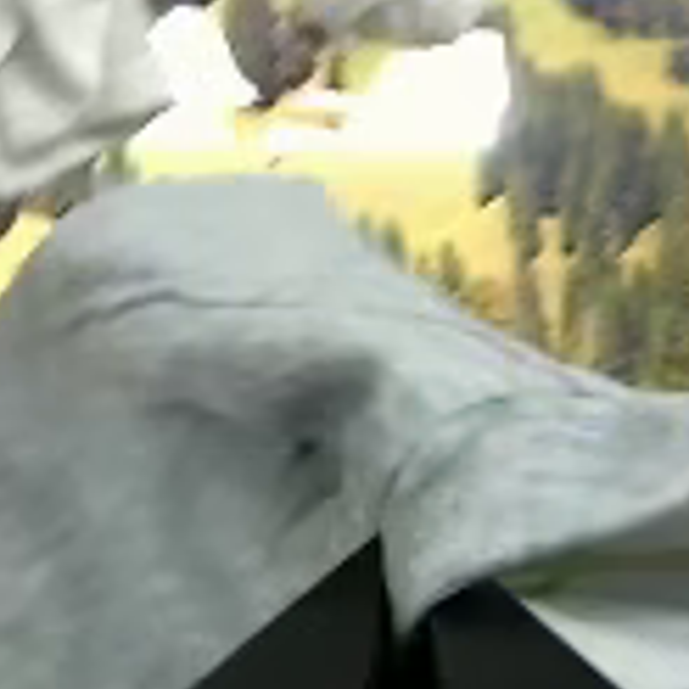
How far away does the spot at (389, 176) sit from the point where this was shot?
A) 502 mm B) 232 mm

A)

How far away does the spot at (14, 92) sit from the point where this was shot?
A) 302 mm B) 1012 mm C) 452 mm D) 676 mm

C)

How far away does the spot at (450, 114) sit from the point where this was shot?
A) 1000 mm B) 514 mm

B)

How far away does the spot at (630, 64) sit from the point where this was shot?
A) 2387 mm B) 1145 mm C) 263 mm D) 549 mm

D)

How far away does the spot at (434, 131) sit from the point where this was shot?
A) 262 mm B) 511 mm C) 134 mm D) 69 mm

B)

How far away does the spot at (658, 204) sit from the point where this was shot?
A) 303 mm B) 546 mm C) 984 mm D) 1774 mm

B)

